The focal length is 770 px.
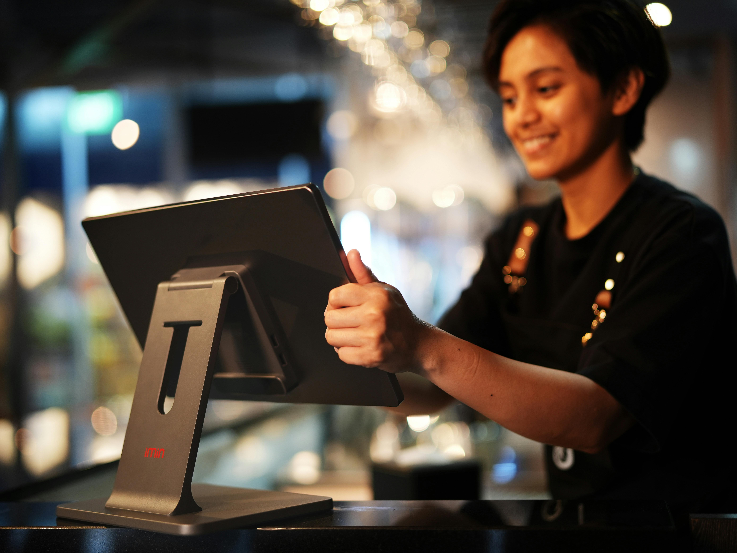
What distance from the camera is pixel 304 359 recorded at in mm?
989

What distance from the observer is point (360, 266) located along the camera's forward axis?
2.93ft

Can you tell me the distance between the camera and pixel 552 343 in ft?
4.44

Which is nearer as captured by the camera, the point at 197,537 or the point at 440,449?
the point at 197,537

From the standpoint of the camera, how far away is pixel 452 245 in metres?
5.73

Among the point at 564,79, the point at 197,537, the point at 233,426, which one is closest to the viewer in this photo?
the point at 197,537

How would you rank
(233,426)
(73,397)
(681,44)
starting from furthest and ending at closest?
(73,397)
(681,44)
(233,426)

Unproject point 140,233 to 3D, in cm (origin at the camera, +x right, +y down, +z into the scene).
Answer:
(-31, -6, 105)

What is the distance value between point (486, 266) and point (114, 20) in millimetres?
3709

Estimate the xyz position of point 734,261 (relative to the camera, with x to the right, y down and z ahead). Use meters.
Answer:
(2.52, -0.11, 5.35)

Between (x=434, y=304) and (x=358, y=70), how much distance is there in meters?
1.90

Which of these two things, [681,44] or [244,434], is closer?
[244,434]

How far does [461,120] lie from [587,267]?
13.8ft

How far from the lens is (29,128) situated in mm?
5803

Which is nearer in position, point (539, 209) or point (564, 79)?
point (564, 79)

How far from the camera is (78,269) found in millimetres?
6071

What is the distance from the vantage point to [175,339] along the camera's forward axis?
3.26 ft

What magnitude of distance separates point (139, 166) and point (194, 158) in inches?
17.3

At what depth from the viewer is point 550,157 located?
4.32ft

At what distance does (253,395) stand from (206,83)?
18.3 feet

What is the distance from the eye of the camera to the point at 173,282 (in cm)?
100

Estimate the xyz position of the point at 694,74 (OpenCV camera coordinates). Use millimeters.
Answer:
(2260, -1401, 5379)

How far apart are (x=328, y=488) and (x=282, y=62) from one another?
143 inches
